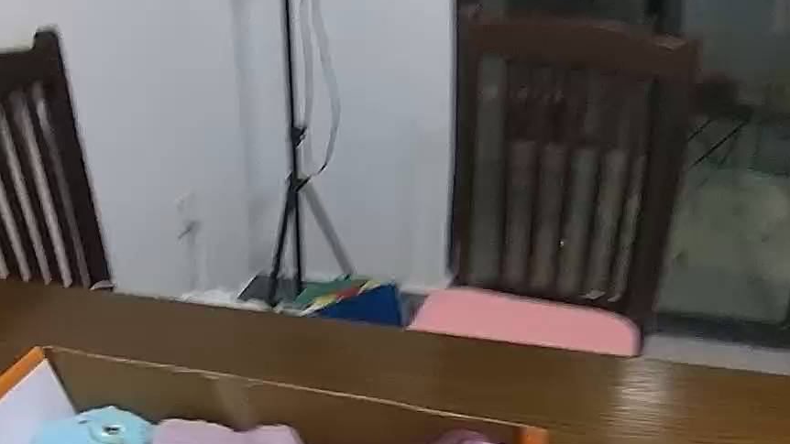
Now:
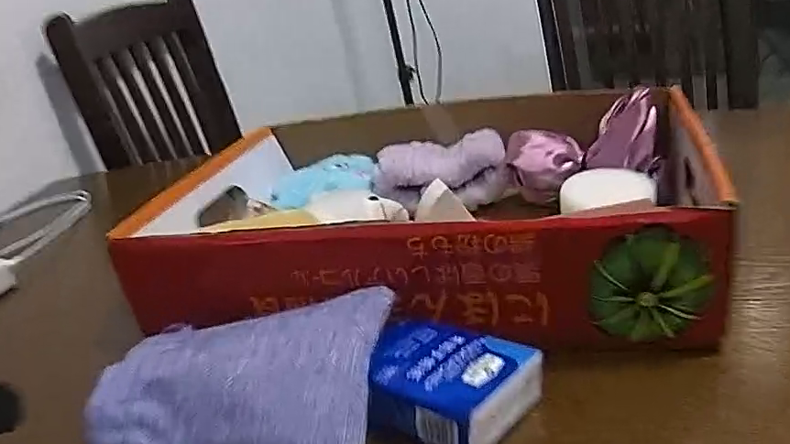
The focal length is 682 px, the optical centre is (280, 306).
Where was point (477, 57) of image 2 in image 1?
[376, 127]
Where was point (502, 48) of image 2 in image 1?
[406, 124]
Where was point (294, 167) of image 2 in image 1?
[69, 406]
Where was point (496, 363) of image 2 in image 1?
out of view
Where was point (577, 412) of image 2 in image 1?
out of view
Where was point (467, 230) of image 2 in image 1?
out of view
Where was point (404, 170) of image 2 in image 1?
out of view
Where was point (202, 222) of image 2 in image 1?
out of view
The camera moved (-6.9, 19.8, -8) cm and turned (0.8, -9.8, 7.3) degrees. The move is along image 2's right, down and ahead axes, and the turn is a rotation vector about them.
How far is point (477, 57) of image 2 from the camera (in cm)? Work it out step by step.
Same point in image 1: (376, 127)
Lens distortion: too large to triangulate
Estimated depth ~ 182.1 cm
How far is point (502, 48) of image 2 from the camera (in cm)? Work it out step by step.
Same point in image 1: (406, 124)
Lens distortion: too large to triangulate
Estimated depth ~ 179.1 cm
